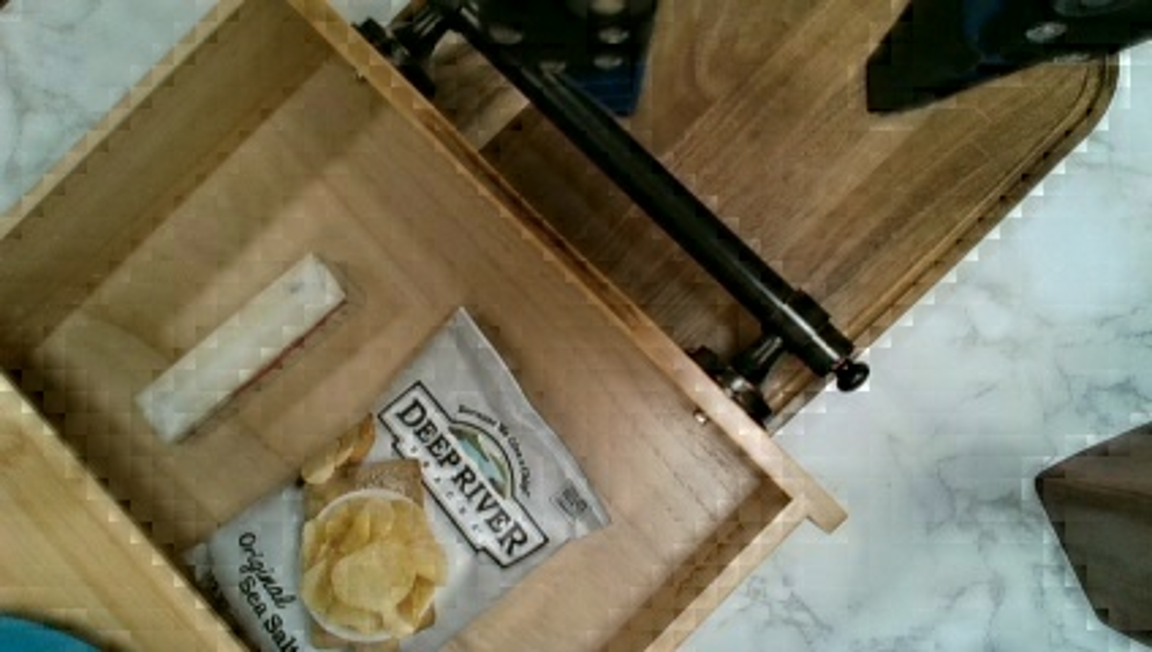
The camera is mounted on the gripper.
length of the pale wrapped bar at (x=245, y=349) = 11.6 centimetres.
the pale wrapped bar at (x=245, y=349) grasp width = 3.1 centimetres.
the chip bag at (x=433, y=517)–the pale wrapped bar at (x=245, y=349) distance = 12.5 centimetres.
